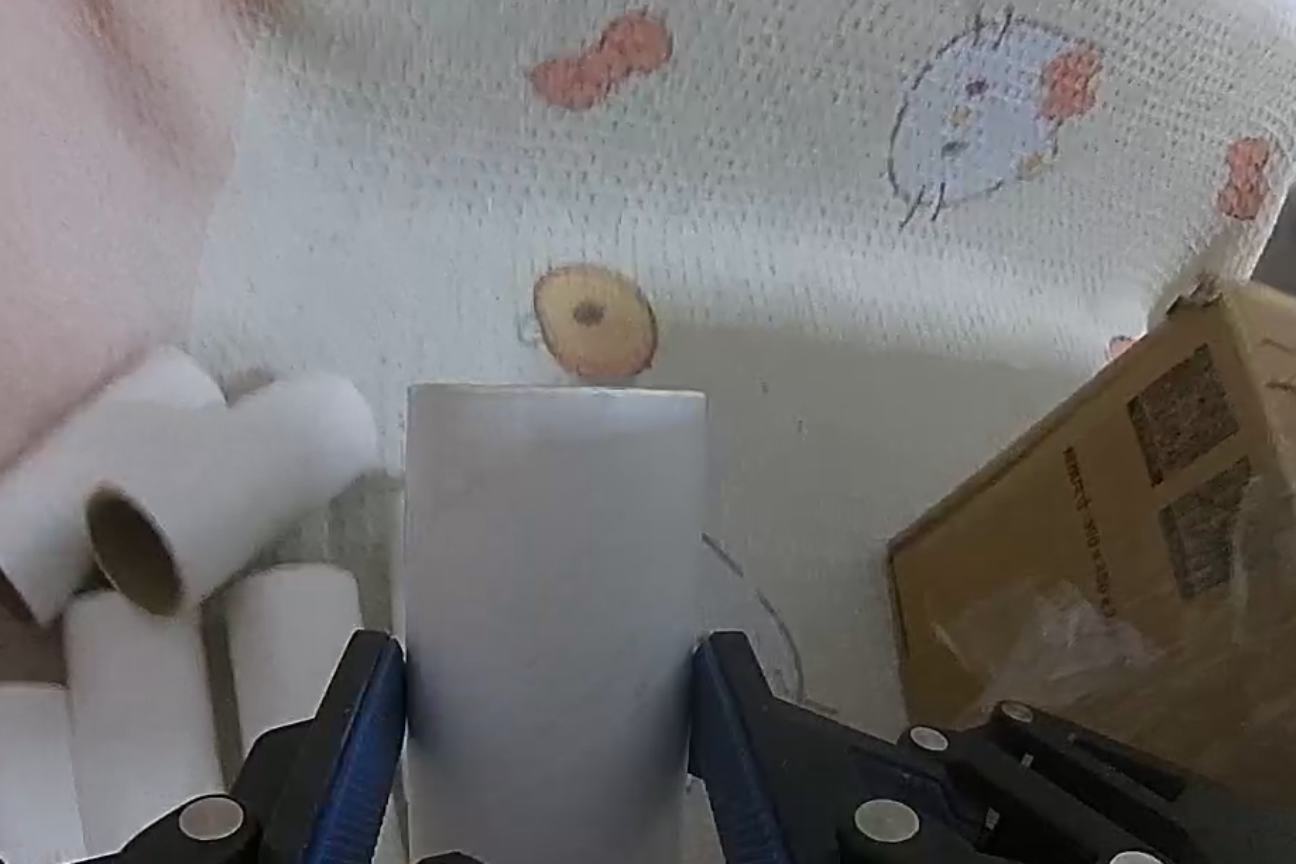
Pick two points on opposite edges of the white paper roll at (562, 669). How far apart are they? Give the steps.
True span ≈ 3.8 cm
Edge pixels: (409, 662), (688, 675)
Span in pixels = √((688 − 409)² + (675 − 662)²) = 279 px
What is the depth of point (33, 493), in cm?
23.6
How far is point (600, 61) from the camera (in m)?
0.34
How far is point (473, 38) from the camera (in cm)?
31.8
